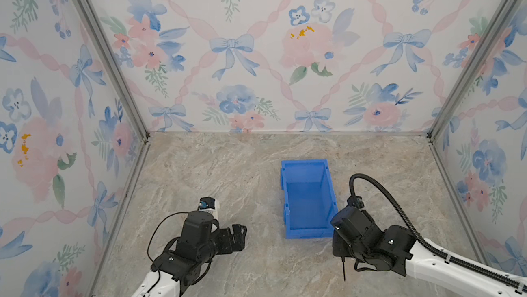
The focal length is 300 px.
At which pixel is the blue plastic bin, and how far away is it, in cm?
(309, 202), 104.7 cm
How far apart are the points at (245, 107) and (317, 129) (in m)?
0.311
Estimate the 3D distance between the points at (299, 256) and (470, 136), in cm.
71.5
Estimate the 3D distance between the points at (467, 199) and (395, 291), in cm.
46.5
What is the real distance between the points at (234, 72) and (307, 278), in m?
0.708
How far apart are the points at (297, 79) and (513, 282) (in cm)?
83.0
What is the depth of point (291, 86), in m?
1.095
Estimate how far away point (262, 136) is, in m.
1.216
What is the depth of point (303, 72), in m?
1.053
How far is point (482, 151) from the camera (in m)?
0.986
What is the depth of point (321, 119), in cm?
121.1
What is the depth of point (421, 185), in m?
1.071
